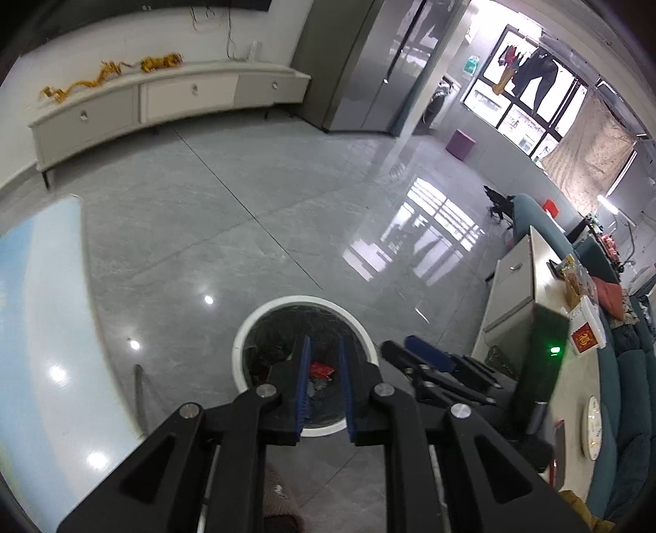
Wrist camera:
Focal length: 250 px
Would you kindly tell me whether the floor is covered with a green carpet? No, the floor is covered with shiny grey tiles.
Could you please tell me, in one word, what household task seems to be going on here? Cleaning
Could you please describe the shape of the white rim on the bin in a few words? A round ring
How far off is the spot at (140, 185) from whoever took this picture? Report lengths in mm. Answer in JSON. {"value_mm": 815}
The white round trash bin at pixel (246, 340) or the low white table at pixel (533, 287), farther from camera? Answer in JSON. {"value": "low white table"}
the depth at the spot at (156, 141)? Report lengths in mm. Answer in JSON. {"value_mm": 1021}
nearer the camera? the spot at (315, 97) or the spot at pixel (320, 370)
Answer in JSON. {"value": "spot at pixel (320, 370)"}
